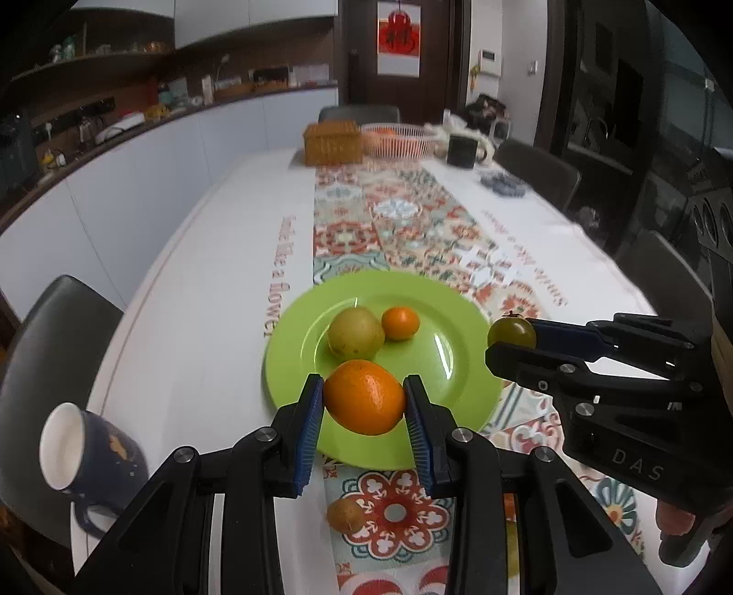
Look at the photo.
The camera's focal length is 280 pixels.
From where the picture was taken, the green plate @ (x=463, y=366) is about 25.0 cm away.
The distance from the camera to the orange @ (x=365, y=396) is 10.3 cm.
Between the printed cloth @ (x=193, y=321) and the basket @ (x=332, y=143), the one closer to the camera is the printed cloth.
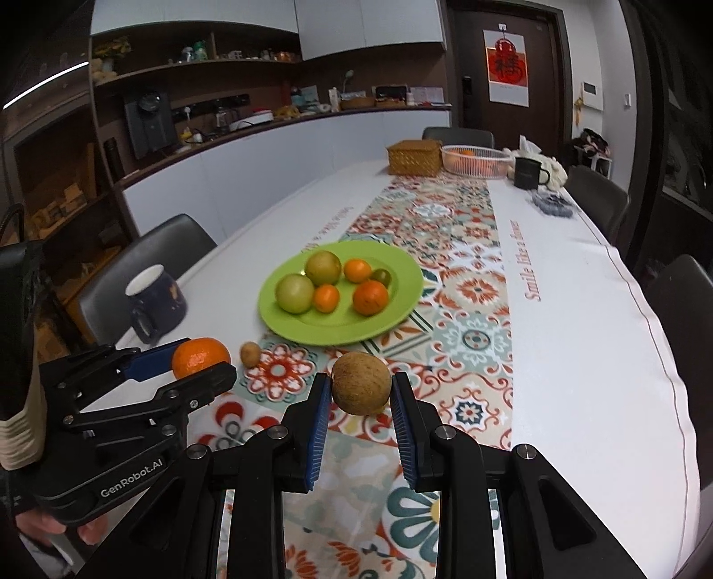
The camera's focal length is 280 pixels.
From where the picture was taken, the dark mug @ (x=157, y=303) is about 32.4 cm away.
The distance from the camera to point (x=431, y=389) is 24.7 cm.
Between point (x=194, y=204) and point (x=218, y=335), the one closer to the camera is point (x=218, y=335).
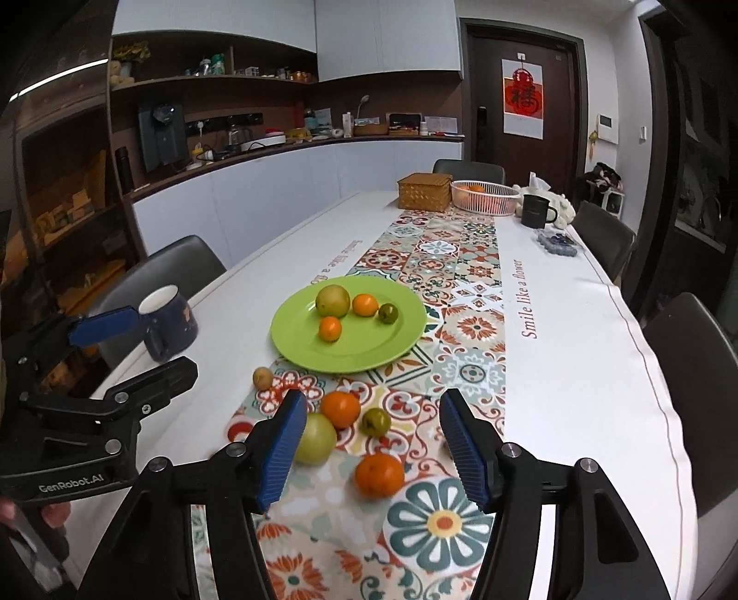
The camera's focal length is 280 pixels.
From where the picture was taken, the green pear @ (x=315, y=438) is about 22.5 cm away.
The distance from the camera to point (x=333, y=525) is 19.4 cm.
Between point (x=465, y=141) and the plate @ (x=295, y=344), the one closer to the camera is the plate @ (x=295, y=344).
